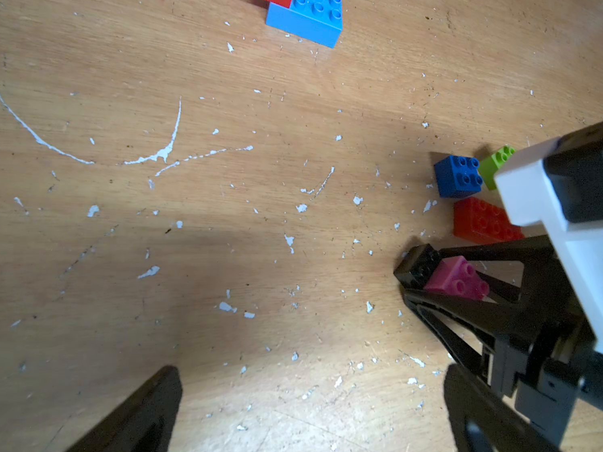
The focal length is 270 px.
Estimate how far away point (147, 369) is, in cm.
15.1
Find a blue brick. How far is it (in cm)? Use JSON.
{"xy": [459, 180], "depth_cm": 24.3}
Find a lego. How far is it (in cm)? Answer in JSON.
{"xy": [480, 220], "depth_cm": 24.1}
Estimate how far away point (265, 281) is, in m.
0.18
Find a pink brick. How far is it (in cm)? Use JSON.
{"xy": [454, 279], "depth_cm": 19.7}
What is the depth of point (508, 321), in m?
0.15
